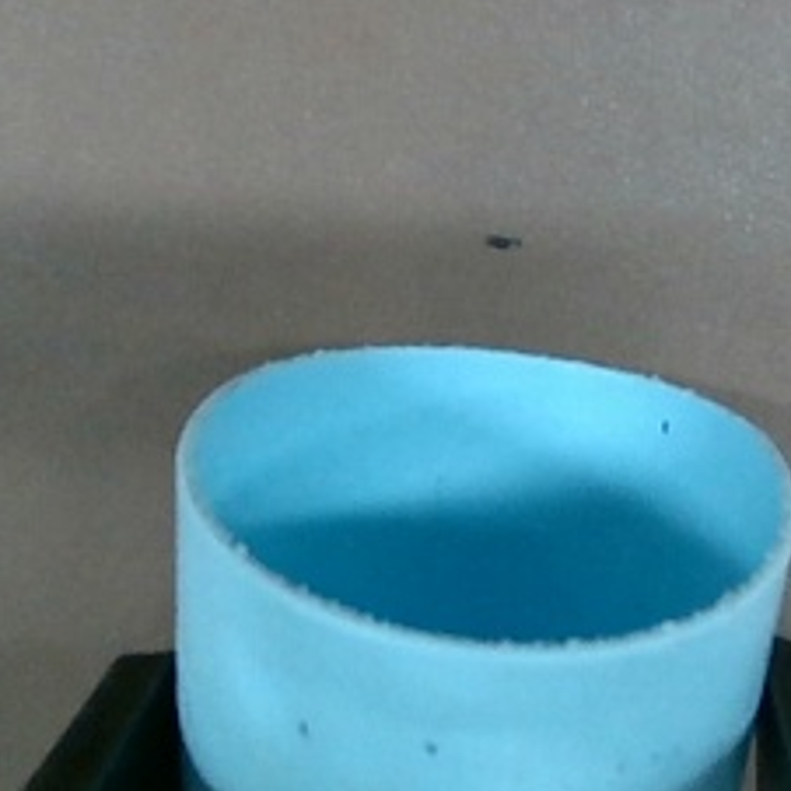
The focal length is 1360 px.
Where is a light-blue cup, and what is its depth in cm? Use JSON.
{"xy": [484, 575], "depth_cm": 18.3}
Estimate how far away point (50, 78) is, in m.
0.186
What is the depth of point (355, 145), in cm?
18.5
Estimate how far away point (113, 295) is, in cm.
18.6
